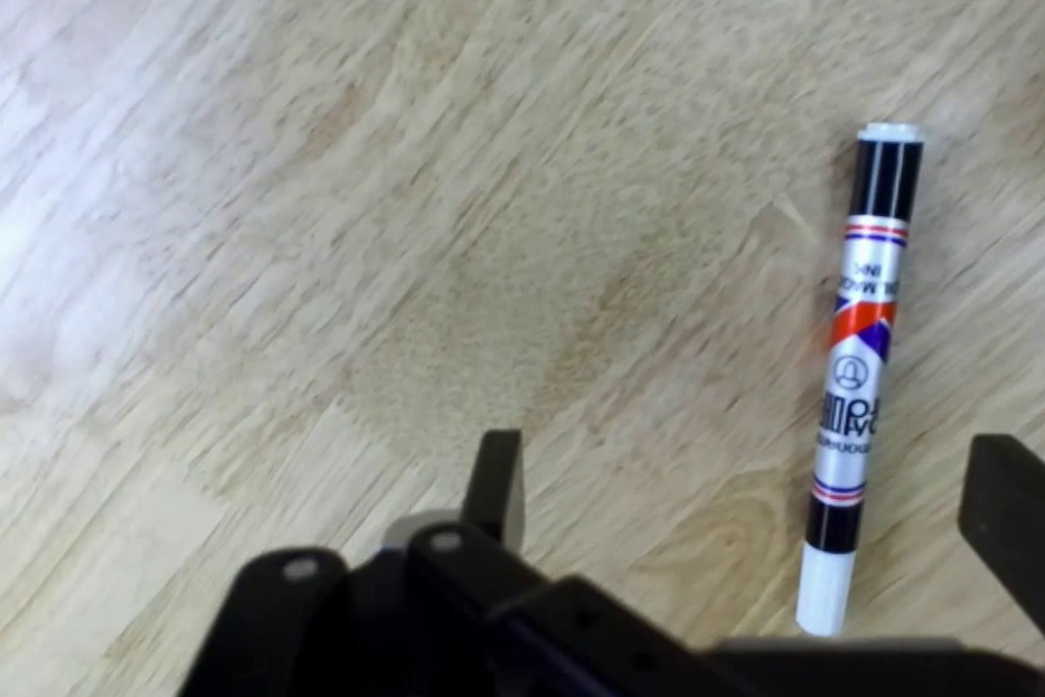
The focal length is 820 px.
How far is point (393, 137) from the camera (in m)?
0.220
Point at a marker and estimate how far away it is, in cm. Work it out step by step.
Pixel: (890, 140)
Endpoints: (827, 374), (882, 382)
Apparent size = √((882 − 827)² + (382 − 374)²) = 56 px
Real size ≈ 1.4 cm
Distance = focal length × real size / apparent size = 820 × 1.4 / 56 = 20.5 cm
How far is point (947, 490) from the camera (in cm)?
24.2
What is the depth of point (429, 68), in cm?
21.4
